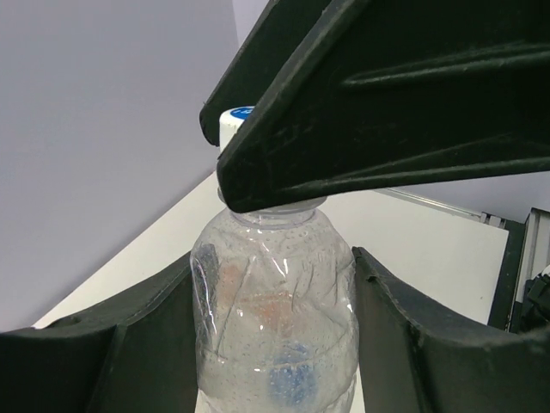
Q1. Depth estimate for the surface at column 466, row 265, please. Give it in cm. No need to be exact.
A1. 69

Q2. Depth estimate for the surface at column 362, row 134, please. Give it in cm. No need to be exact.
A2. 8

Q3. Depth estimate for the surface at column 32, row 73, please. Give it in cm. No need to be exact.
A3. 57

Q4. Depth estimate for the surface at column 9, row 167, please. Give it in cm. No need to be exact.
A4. 58

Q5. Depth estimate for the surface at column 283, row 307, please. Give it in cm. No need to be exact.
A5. 10

